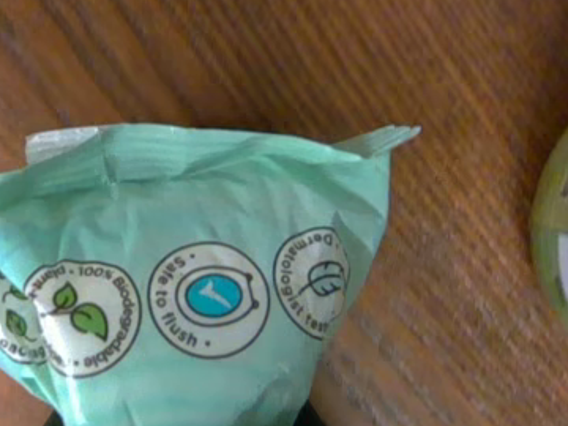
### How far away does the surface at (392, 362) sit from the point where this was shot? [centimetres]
About 11.5 centimetres from the camera.

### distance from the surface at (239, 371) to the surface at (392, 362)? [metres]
They're about 0.054 metres apart.

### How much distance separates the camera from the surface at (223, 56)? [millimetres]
Looks like 99 millimetres.

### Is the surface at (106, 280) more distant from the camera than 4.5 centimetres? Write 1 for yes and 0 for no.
1

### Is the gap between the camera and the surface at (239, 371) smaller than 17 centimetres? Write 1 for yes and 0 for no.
1

